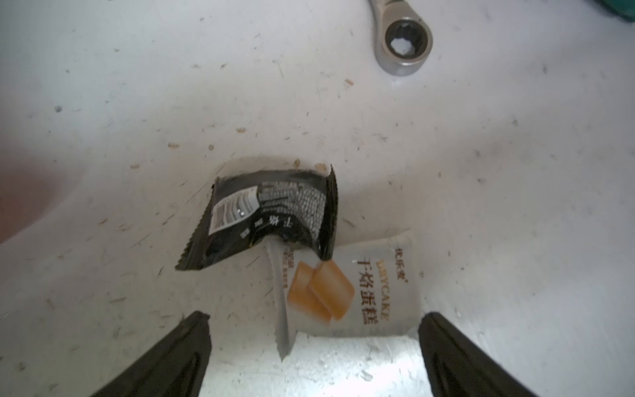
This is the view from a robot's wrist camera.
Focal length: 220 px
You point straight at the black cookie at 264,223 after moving 26 mm to the left and 27 mm up.
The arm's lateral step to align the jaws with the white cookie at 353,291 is 19 mm to the right.
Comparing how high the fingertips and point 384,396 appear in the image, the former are higher.
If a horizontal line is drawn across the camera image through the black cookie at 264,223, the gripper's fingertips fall below it.
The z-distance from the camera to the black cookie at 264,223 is 110 mm.
